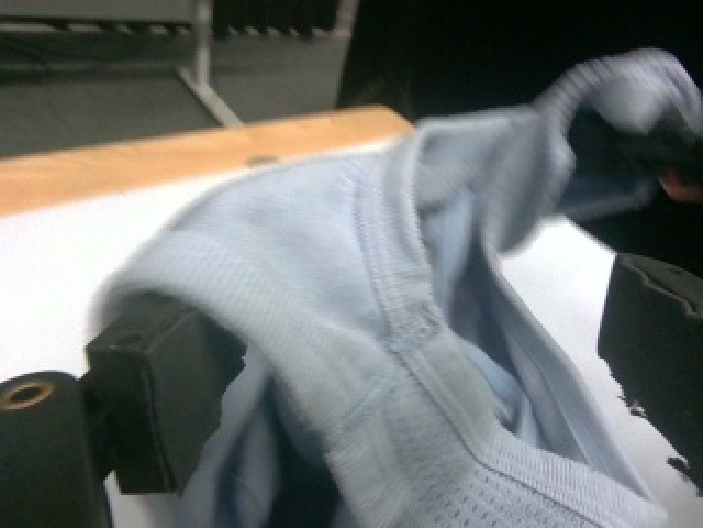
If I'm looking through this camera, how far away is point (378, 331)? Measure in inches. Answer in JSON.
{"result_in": 3.5}

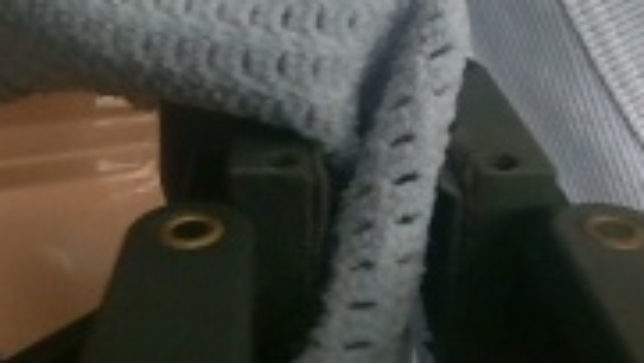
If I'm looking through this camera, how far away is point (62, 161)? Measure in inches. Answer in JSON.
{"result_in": 10.3}

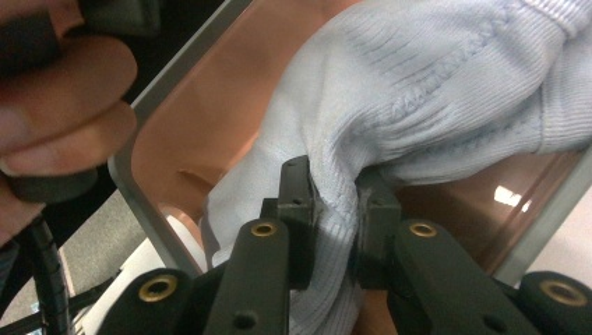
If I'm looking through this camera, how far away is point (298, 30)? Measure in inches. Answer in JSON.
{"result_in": 8.8}

